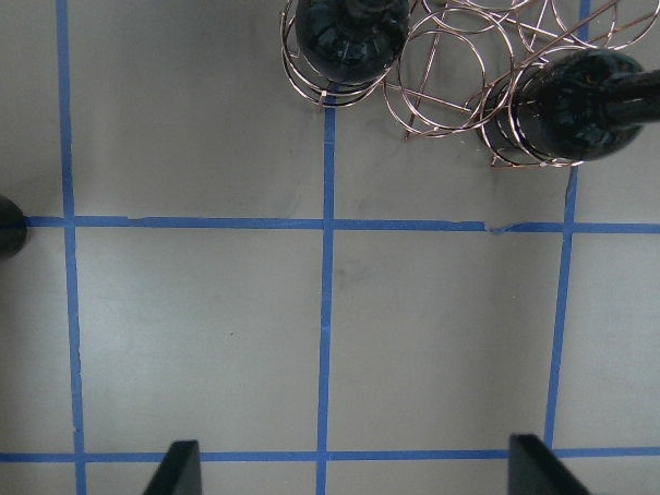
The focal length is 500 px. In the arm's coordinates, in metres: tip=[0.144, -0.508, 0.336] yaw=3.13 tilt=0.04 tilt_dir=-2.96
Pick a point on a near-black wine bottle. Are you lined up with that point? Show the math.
Near-black wine bottle: at (350, 40)
Where the gripper would land: (313, 292)
Gap right in the image ≈ 0.017 m
Gap up in the image ≈ 0.175 m
Image right, in the arm's axes = (cos(yaw), sin(yaw)) = (cos(3.13), sin(3.13)) = (-1.000, 0.012)
Image up, in the arm's axes = (-sin(yaw), cos(yaw)) = (-0.012, -1.000)
Move = gap right × image right + gap up × image up = 0.017 × (-1.000, 0.012) + 0.175 × (-0.012, -1.000) = (-0.019, -0.175) m
New position = tip + move = (0.144, -0.508) + (-0.019, -0.175) = (0.125, -0.683) m
Length of the move = √((-0.019)² + (-0.175)²) = 0.176 m
Lined up (within 0.02 m)? 0.176 ≥ 0.02, so no
